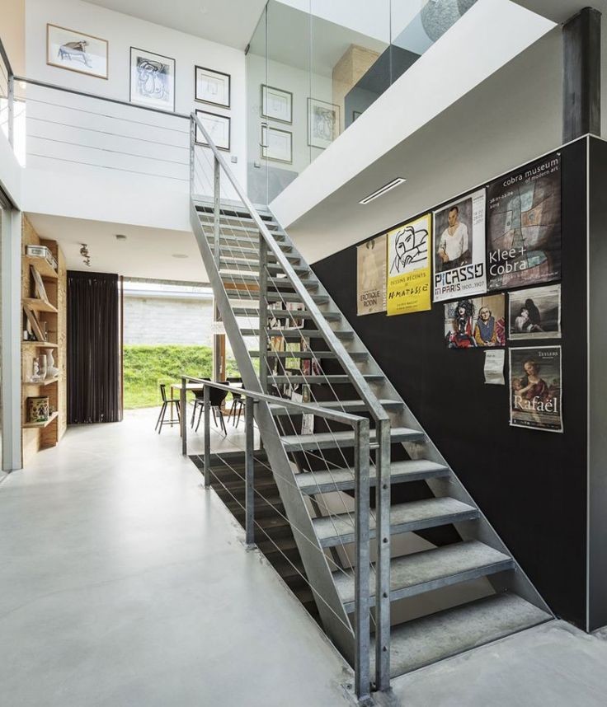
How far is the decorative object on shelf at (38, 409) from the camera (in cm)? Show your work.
Edge pixels: (38, 396), (38, 423)
Actual size ≈ 28.9 cm
Size in pixels = 423 − 396 = 27 px
Focal length ≈ 450 px
Depth = focal length × actual size ÷ size in pixels = 450 × 28.9 ÷ 27 = 481.7 cm
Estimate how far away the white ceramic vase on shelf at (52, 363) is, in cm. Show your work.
Edge pixels: (52, 348), (52, 378)
Actual size ≈ 35.8 cm
Size in pixels = 378 − 348 = 30 px
Depth = focal length × actual size ÷ size in pixels = 450 × 35.8 ÷ 30 = 537.0 cm
